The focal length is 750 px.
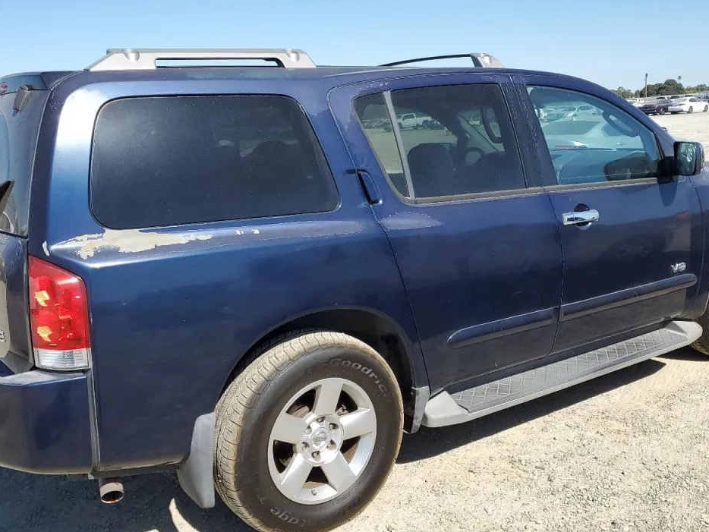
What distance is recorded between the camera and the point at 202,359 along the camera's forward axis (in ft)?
8.81

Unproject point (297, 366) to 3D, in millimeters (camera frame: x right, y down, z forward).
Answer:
(-213, 377, 2828)

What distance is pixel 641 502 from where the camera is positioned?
3131 millimetres

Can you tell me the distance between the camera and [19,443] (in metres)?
2.59

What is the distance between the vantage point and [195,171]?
110 inches

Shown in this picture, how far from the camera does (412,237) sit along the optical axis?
10.3 ft

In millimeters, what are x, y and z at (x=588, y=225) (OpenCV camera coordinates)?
(1165, -200, 3692)

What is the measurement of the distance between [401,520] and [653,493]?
1095mm

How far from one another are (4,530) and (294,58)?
2.40 metres

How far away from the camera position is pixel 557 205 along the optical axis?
11.9 ft

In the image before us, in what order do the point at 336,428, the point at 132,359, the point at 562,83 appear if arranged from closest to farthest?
the point at 132,359, the point at 336,428, the point at 562,83

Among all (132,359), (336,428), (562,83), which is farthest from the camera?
(562,83)

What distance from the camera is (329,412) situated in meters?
3.00

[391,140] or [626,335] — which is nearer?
[391,140]

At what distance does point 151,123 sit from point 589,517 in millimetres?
2318

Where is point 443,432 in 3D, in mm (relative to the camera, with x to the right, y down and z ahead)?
(478, 889, 4012)

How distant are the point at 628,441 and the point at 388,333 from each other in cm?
145

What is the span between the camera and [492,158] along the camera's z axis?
11.7 feet

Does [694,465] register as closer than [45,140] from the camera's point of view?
No

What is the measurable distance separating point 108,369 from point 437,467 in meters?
1.72

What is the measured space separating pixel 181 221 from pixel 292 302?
1.64ft

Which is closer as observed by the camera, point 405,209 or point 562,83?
point 405,209

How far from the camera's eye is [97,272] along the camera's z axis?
2.50 meters
